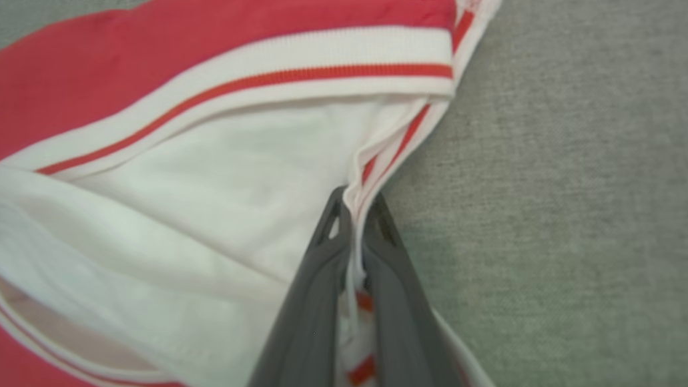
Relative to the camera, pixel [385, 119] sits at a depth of 9 centimeters.
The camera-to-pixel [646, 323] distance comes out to 8 centimeters.
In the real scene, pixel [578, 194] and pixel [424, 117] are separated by 5 centimeters, point to point.
